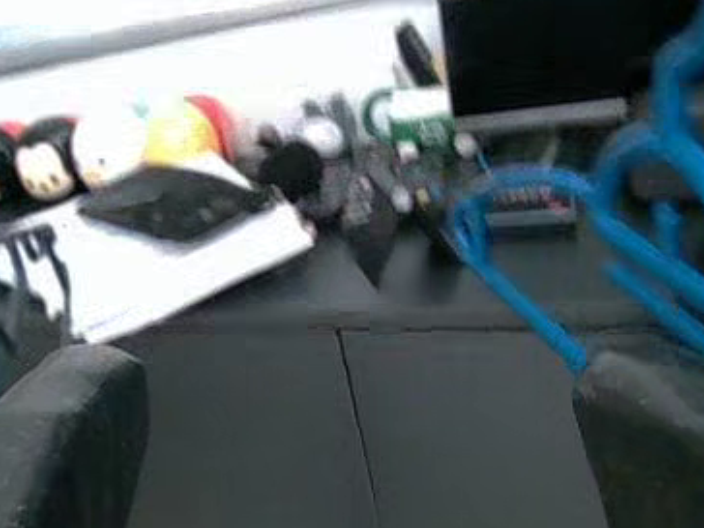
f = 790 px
- In this photo, does the spot at column 229, row 124 lie less than 50 centimetres from the point the shot was taken from? Reply YES or NO.
- NO
- In this photo, does the spot at column 35, row 198 lie less than 40 centimetres from the point the shot was taken from? Reply YES or NO.
- NO
- In this photo, does the spot at column 426, row 246 lie less than 150 centimetres from the point the shot was taken from? Reply YES or NO.
- YES
- In this photo, does the spot at column 10, row 478 lie less than 10 centimetres from the point the shot was taken from? Reply YES or NO.
- YES
- In this photo, does the spot at column 681, row 525 lie less than 10 centimetres from the point the shot was taken from? Reply YES or NO.
- YES
- In this photo, does the spot at column 438, row 223 lie less than 30 centimetres from the point the shot was taken from? Reply YES or NO.
- NO
- Range to the spot at column 219, row 182? [cm]
- ~78 centimetres
